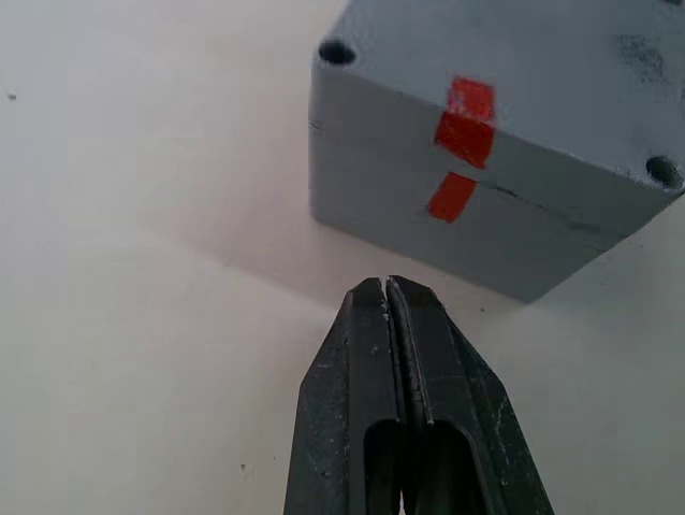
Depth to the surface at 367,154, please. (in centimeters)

About 10.1 cm from the camera.

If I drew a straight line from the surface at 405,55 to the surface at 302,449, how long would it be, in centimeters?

Estimated: 7.8 cm.

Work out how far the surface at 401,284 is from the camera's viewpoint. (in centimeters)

8.2 cm, roughly.

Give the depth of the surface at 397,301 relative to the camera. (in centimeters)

I'd say 7.9 cm.

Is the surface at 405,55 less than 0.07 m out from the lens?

no

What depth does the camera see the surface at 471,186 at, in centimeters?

That's 9.7 cm.

